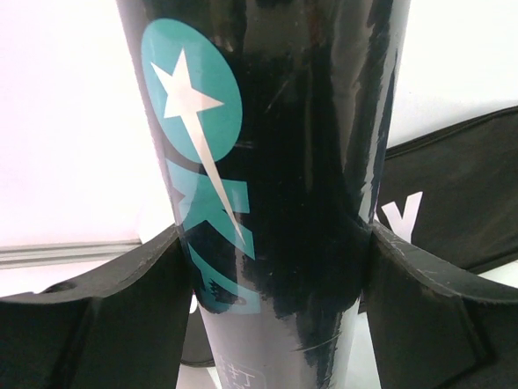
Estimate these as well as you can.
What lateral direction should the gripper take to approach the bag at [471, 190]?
right
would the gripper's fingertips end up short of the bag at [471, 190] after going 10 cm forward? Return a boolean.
false
